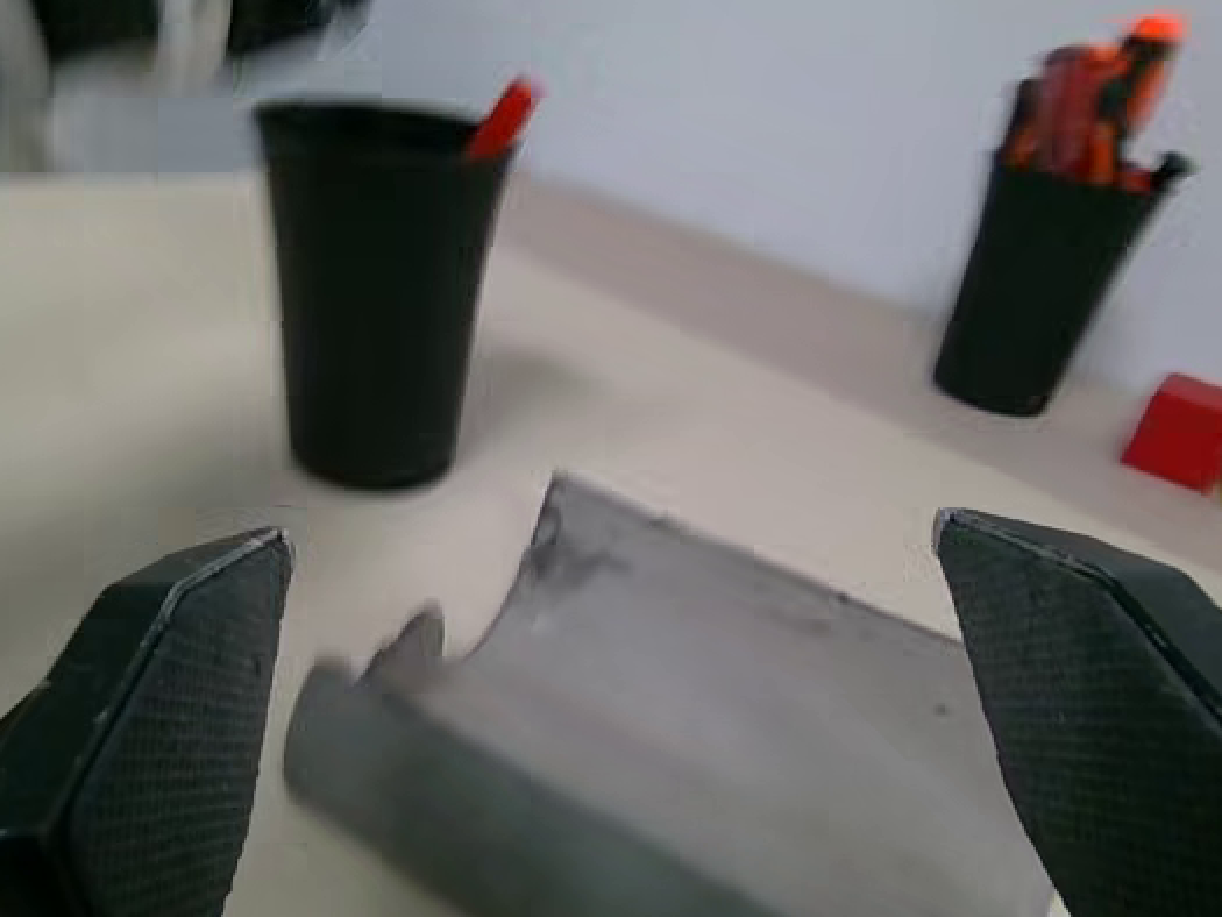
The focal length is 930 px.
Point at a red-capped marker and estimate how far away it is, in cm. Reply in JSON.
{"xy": [496, 122], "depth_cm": 27.5}
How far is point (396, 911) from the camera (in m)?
0.180
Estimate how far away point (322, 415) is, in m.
0.300
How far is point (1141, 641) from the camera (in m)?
0.068
